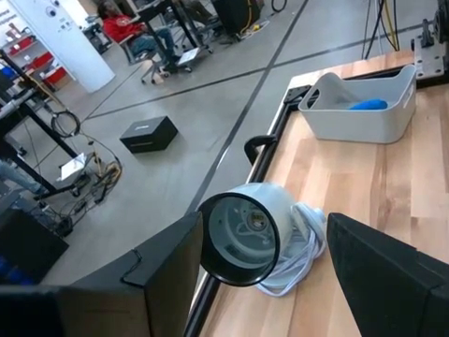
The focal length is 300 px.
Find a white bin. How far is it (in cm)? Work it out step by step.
Pixel: (338, 123)
Edges: (302, 113), (415, 102)
Size in the image = √((415 − 302)² + (113 − 102)²) = 114 px
Actual size ≈ 20.2 cm
Depth = focal length × actual size ÷ size in the image = 300 × 20.2 ÷ 114 = 53.2 cm
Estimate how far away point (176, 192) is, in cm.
228.0
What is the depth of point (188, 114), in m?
3.17
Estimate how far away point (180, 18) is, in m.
3.80
